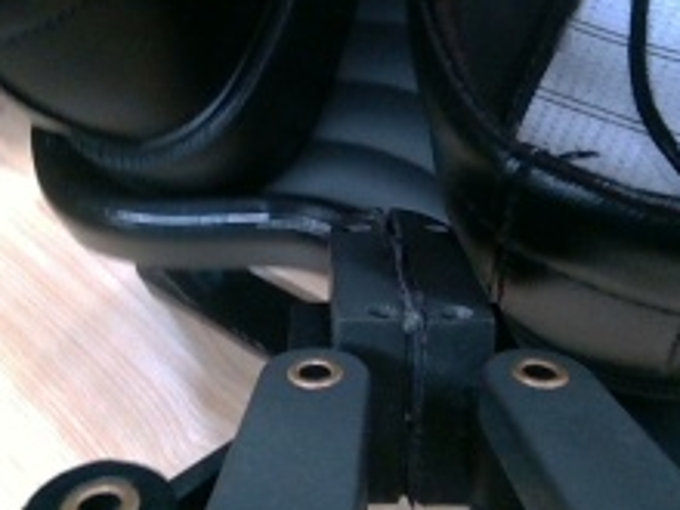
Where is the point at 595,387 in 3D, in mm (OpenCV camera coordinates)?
(27, 14, 71)

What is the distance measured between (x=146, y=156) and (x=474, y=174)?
116 millimetres

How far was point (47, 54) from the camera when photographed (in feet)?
0.441

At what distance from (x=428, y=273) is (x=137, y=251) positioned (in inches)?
5.10

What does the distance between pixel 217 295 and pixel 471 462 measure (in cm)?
22.2

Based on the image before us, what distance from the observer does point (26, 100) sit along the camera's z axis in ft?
0.477

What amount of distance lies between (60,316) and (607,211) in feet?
0.973

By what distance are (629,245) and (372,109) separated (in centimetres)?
12.6

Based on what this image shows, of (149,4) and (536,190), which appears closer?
(536,190)

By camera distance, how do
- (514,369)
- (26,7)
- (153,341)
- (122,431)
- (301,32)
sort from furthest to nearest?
(153,341)
(122,431)
(301,32)
(26,7)
(514,369)

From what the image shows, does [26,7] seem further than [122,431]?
No

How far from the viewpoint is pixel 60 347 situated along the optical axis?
30.8 centimetres

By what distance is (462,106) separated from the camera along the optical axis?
81 millimetres

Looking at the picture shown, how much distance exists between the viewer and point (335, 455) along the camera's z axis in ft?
0.202

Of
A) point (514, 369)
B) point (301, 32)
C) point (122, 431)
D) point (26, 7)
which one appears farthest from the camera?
point (122, 431)

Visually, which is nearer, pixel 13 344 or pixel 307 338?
pixel 307 338

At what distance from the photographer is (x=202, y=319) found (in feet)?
0.981

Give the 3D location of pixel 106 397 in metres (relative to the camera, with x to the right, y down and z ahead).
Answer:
(-0.101, 0.061, 0.290)

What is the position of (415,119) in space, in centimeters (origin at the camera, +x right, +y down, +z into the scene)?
(2.1, -3.8, 18.4)

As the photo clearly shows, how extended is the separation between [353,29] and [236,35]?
0.151 feet

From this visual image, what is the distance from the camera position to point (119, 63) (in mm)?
145

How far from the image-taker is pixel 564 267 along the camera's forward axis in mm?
83

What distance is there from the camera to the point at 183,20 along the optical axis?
0.481ft
